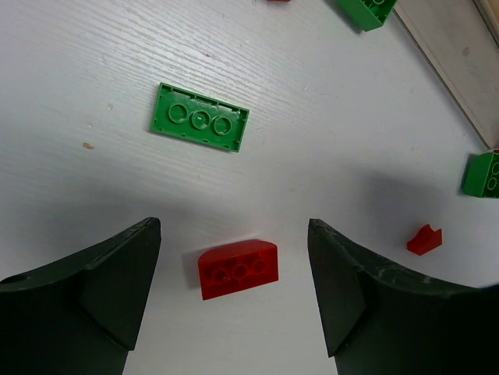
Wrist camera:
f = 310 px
Suppose wrapping paper unrolled sideways across the frame reached the green lego at (185,115) first and the green brick at (480,183) second. Which edge, left or right, did it start at? Return JSON.
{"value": "left"}
To slide the green brick at (480,183) toward the green lego at (185,115), which way should I push it, right or left, from the camera's view? Return JSON.
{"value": "left"}
Would the camera flash's light be stronger by the time it reached the green lego at (185,115) than at the green brick at (480,183)? Return JSON.
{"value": "yes"}
